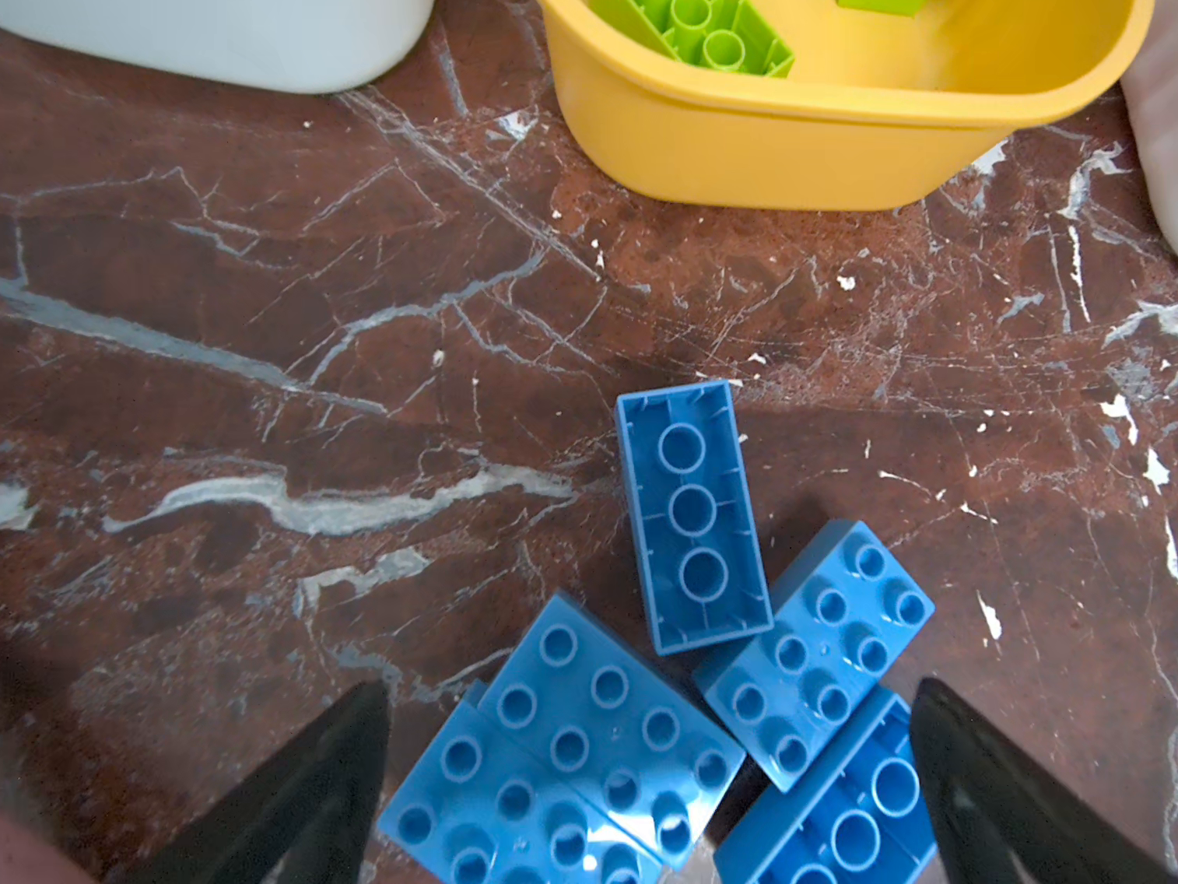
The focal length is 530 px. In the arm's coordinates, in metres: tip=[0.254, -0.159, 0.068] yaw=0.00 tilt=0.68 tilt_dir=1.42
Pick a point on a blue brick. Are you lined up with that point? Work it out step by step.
Blue brick: pixel (705, 590)
Where the gripper would land if it went straight down: (622, 660)
Gap right in the picture ≈ 0.022 m
Gap up in the picture ≈ 0.016 m
Picture right, in the arm's axes = (cos(yaw), sin(yaw)) = (cos(0.00), sin(0.00)) = (1.000, 0.000)
Picture up, in the arm's axes = (-sin(yaw), cos(yaw)) = (0.000, 1.000)
Move = gap right × picture right + gap up × picture up = 0.022 × (1.000, 0.000) + 0.016 × (0.000, 1.000) = (0.022, 0.016) m
Target = tip + move = (0.254, -0.159) + (0.022, 0.016) = (0.276, -0.143) m
Distance to move = √(0.022² + 0.016²) = 0.027 m
Lined up (within 0.02 m)? 0.027 ≥ 0.02, so no
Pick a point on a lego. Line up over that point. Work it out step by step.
Lego: pixel (575, 700)
Where the gripper would land if it went straight down: (622, 660)
Gap right in the picture ≈ -0.012 m
Gap up in the picture ≈ -0.009 m
Picture right, in the arm's axes = (cos(yaw), sin(yaw)) = (cos(0.00), sin(0.00)) = (1.000, 0.000)
Picture up, in the arm's axes = (-sin(yaw), cos(yaw)) = (0.000, 1.000)
Move = gap right × picture right + gap up × picture up = -0.012 × (1.000, 0.000) + (-0.009) × (0.000, 1.000) = (-0.012, -0.009) m
Target = tip + move = (0.254, -0.159) + (-0.012, -0.009) = (0.242, -0.168) m
Distance to move = √((-0.012)² + (-0.009)²) = 0.015 m
Lined up already (within 0.02 m)? 0.015 < 0.02, so yes
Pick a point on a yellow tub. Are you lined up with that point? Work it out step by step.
Yellow tub: pixel (902, 94)
Where the gripper would land if it went straight down: (622, 660)
Gap right in the picture ≈ 0.058 m
Gap up in the picture ≈ 0.119 m
Picture right, in the arm's axes = (cos(yaw), sin(yaw)) = (cos(0.00), sin(0.00)) = (1.000, 0.000)
Picture up, in the arm's axes = (-sin(yaw), cos(yaw)) = (0.000, 1.000)
Move = gap right × picture right + gap up × picture up = 0.058 × (1.000, 0.000) + 0.119 × (0.000, 1.000) = (0.058, 0.119) m
Target = tip + move = (0.254, -0.159) + (0.058, 0.119) = (0.312, -0.040) m
Distance to move = √(0.058² + 0.119²) = 0.132 m
Lined up (within 0.02 m)? 0.132 ≥ 0.02, so no
